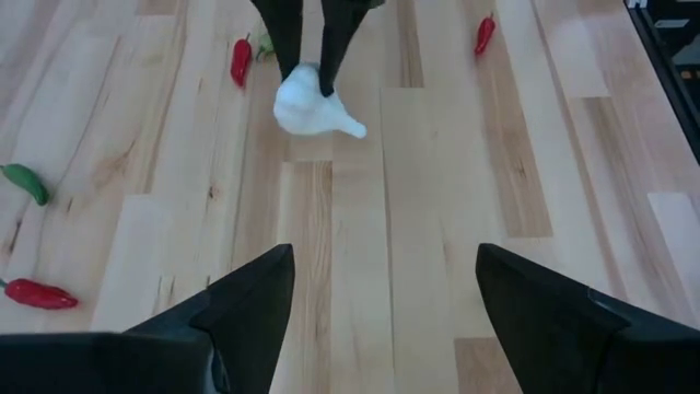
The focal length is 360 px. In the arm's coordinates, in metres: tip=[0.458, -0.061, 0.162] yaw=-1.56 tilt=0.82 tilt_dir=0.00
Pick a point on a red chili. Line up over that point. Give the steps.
Red chili: pixel (242, 59)
Going straight down, the gripper lands at: (367, 330)
Offset right in the picture ~ -0.117 m
Offset up in the picture ~ 0.244 m
Picture right, in the arm's axes = (cos(yaw), sin(yaw)) = (cos(-1.56), sin(-1.56)) = (0.011, -1.000)
Picture up, in the arm's axes = (-sin(yaw), cos(yaw)) = (1.000, 0.011)
Move = offset right * picture right + offset up * picture up = -0.117 * (0.011, -1.000) + 0.244 * (1.000, 0.011) = (0.243, 0.120) m
Goal = tip + move = (0.458, -0.061) + (0.243, 0.120) = (0.701, 0.059) m
Length of the move = sqrt(0.243**2 + 0.120**2) = 0.271 m
Lined up already (within 0.02 m)? 0.271 >= 0.02, so no
